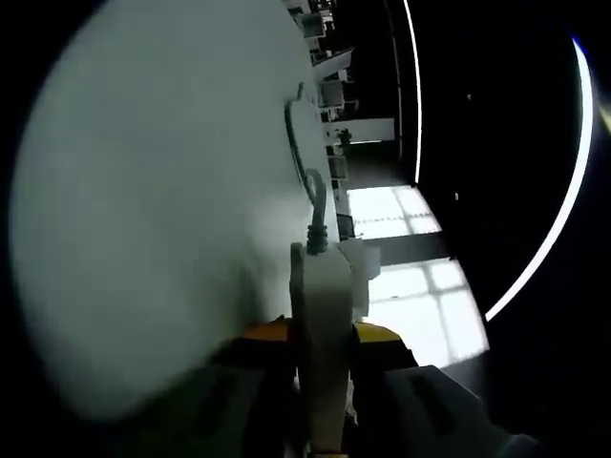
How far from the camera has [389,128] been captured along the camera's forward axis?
4864 millimetres

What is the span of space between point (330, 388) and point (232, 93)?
18.5 cm

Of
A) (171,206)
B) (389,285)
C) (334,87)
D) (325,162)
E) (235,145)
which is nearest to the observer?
(171,206)

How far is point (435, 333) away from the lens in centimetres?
203.9

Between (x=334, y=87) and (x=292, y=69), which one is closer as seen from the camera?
(x=292, y=69)

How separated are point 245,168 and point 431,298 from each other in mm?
3015

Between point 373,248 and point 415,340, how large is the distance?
1.70 m

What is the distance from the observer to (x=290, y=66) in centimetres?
25.6

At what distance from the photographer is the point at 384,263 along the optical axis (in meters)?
3.00

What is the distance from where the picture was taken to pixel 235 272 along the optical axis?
3.63 inches

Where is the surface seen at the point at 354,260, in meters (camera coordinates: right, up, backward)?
(0.189, -0.161, -1.057)

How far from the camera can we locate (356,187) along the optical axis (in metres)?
4.71

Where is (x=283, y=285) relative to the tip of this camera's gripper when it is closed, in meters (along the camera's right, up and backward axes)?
(-0.027, 0.004, -0.037)

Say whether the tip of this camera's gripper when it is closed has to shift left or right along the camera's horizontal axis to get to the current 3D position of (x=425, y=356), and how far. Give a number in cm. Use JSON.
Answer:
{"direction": "right", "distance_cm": 130.8}

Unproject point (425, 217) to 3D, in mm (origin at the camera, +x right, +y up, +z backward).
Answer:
(2133, 257, -3650)

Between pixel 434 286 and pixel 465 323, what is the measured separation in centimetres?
77.3

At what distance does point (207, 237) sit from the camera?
73 mm

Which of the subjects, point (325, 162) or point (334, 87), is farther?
point (334, 87)

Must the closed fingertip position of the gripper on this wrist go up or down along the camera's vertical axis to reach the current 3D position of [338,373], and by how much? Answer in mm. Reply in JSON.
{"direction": "down", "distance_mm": 32}

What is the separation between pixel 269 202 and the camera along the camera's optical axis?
0.15m

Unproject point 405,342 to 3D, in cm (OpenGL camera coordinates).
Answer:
(108.1, -141.0, -207.7)

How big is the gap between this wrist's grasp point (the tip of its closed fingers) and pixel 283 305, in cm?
4.1

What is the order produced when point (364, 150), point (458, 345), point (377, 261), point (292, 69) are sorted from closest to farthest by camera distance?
point (292, 69)
point (377, 261)
point (458, 345)
point (364, 150)

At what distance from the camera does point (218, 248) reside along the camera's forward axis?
0.263 ft

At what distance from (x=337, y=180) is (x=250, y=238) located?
333.6 cm

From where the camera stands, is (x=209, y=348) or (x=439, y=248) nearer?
(x=209, y=348)

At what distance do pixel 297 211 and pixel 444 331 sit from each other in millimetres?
2798
